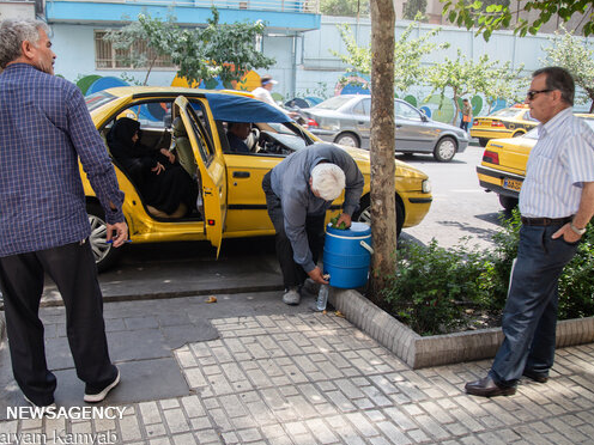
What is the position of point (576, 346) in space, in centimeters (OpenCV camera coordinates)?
(219, 97, 455)

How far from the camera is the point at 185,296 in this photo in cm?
512

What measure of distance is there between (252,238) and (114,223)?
393 centimetres

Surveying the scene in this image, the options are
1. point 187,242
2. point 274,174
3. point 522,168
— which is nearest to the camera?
point 274,174

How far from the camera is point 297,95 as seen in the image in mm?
24177

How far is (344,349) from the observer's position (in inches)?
166

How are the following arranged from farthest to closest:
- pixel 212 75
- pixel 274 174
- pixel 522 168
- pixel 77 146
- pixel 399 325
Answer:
pixel 212 75, pixel 522 168, pixel 274 174, pixel 399 325, pixel 77 146

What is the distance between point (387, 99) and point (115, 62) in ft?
62.0

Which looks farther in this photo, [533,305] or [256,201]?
[256,201]

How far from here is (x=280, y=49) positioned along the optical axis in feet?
77.9

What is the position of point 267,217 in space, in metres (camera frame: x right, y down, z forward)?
(-0.31, -0.06, 5.88)

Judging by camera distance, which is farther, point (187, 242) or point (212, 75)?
point (212, 75)

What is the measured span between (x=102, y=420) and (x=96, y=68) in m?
20.2

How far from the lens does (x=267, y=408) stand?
3.39 meters

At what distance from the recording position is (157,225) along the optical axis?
5.45m

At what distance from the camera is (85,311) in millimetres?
3117

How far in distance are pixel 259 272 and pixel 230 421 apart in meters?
2.70

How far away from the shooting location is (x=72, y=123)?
114 inches

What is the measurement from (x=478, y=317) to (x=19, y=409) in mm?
3538

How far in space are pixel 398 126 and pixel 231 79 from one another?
4558mm

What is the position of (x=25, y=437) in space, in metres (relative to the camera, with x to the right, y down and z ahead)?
(-1.44, 1.14, 2.96)

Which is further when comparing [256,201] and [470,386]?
[256,201]

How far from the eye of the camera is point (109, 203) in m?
3.07
